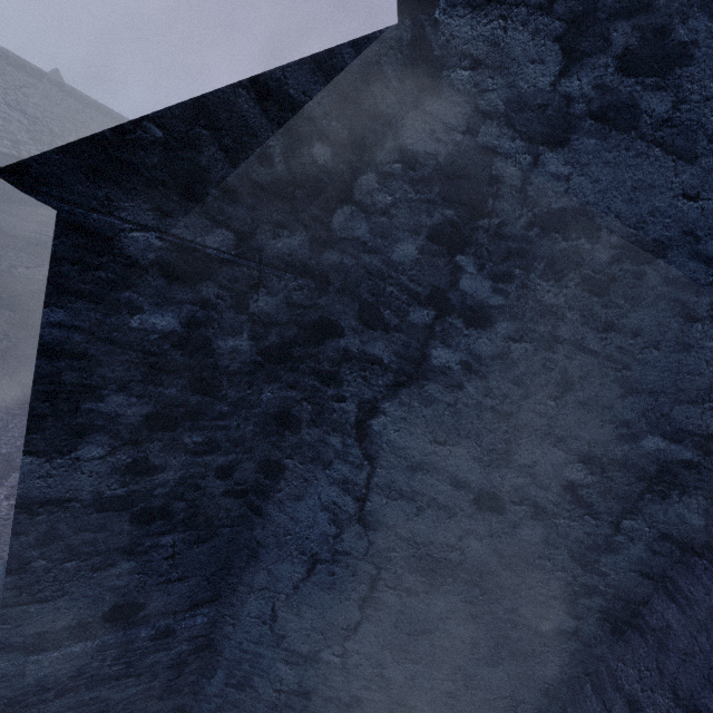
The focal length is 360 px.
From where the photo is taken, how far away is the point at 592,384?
6.28 ft

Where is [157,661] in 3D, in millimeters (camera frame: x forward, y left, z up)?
(2490, 1389, -2128)

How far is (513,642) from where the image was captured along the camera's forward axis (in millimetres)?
2303

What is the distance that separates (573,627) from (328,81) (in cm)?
329

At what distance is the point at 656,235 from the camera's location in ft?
5.67

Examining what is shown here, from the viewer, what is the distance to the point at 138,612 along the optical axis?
90.1 inches

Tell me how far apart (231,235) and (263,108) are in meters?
0.53

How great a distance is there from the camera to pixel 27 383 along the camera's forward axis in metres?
7.58

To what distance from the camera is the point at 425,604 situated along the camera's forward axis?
234 centimetres

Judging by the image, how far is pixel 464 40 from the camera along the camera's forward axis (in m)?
1.65

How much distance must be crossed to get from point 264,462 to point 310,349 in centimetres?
81

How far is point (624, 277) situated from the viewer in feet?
5.86

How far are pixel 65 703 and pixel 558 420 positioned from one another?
3.51 metres

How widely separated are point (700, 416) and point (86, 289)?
3000 mm

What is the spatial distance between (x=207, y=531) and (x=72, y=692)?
1.31 metres

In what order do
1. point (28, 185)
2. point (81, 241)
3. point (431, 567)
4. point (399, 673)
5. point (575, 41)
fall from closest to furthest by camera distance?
point (28, 185) → point (81, 241) → point (575, 41) → point (431, 567) → point (399, 673)

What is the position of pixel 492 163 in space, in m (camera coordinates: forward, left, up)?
(1.75, -0.67, 0.95)

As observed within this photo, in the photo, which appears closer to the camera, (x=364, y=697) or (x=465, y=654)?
(x=465, y=654)

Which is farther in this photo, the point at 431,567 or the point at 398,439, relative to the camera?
the point at 431,567

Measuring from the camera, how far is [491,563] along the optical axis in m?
2.21

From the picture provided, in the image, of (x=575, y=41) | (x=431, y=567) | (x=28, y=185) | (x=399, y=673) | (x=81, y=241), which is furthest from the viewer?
(x=399, y=673)

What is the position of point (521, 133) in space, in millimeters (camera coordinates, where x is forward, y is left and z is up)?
(1703, -790, 1067)

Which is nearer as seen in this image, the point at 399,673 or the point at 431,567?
the point at 431,567
